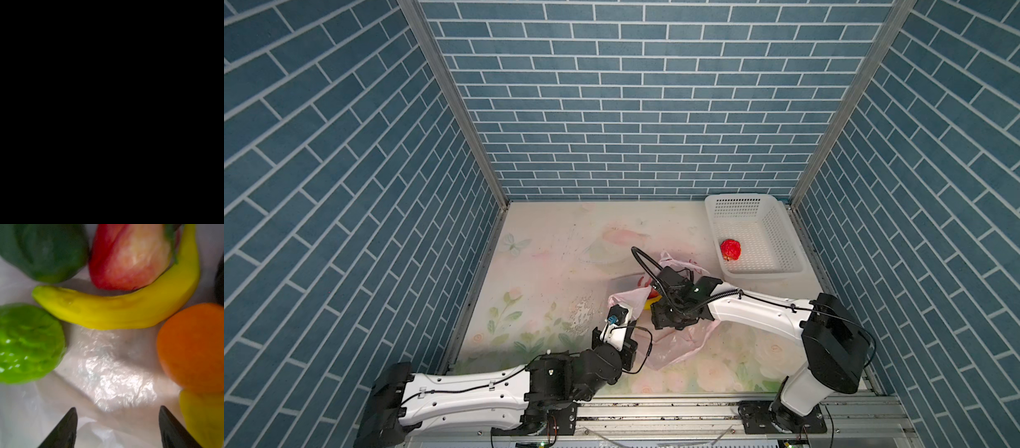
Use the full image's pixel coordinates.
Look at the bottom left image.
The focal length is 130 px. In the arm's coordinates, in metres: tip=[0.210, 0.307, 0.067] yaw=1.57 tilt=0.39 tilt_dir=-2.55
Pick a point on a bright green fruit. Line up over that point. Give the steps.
Bright green fruit: at (13, 343)
Spot straight below the gripper: (125, 379)
Gap right in the picture ~ -0.076 m
Gap up in the picture ~ 0.047 m
Picture right, in the arm's axes = (cos(yaw), sin(yaw)) = (cos(1.57), sin(1.57)) = (0.001, 1.000)
Picture up, in the arm's axes = (-sin(yaw), cos(yaw)) = (-1.000, 0.001)
Move = gap right * picture right + gap up * picture up = -0.076 * (0.001, 1.000) + 0.047 * (-1.000, 0.001) = (-0.047, -0.076) m
Target = tip + move = (0.210, 0.307) + (-0.047, -0.076) = (0.163, 0.231) m
Distance to move = sqrt((-0.047)**2 + (-0.076)**2) = 0.089 m
Already lined up (within 0.02 m)? 0.089 >= 0.02, so no
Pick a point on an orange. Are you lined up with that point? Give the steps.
Orange: at (207, 348)
Spot straight below the gripper: (125, 379)
Gap right in the picture ~ 0.060 m
Gap up in the picture ~ 0.047 m
Picture right, in the arm's axes = (cos(yaw), sin(yaw)) = (cos(1.57), sin(1.57)) = (0.001, 1.000)
Picture up, in the arm's axes = (-sin(yaw), cos(yaw)) = (-1.000, 0.001)
Move = gap right * picture right + gap up * picture up = 0.060 * (0.001, 1.000) + 0.047 * (-1.000, 0.001) = (-0.047, 0.060) m
Target = tip + move = (0.210, 0.307) + (-0.047, 0.060) = (0.163, 0.367) m
Distance to move = sqrt((-0.047)**2 + 0.060**2) = 0.076 m
Lined up (within 0.02 m)? 0.076 >= 0.02, so no
